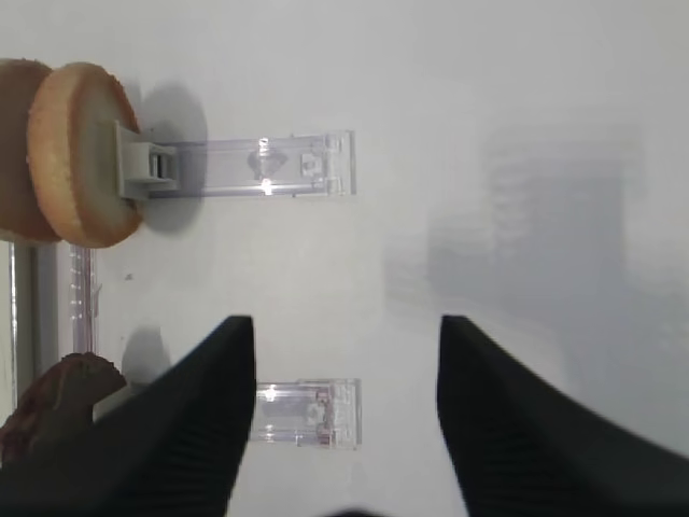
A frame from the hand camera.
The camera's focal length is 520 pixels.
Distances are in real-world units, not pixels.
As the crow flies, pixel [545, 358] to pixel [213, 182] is 22 cm.
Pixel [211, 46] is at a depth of 32 cm.
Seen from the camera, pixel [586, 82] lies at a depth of 29 cm.
